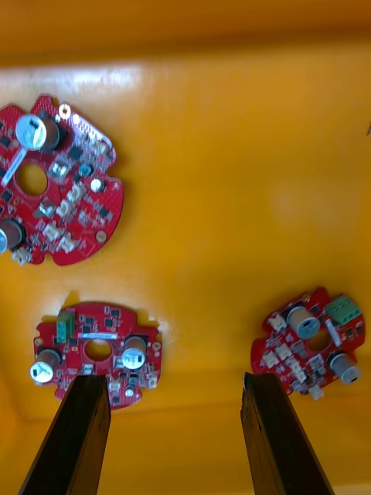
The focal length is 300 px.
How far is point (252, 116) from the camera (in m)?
0.17
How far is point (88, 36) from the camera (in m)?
0.14
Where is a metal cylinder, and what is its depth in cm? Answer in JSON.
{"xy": [340, 365], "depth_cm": 22.2}
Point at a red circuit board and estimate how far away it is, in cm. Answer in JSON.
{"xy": [115, 326], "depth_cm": 21.4}
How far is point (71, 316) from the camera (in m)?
0.21
